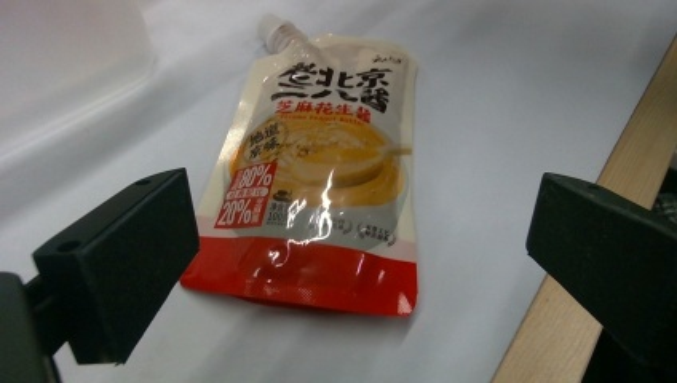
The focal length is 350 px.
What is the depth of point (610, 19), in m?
0.24
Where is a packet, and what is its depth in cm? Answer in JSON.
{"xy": [307, 214], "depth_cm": 13.3}
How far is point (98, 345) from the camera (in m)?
0.05
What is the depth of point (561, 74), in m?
0.21
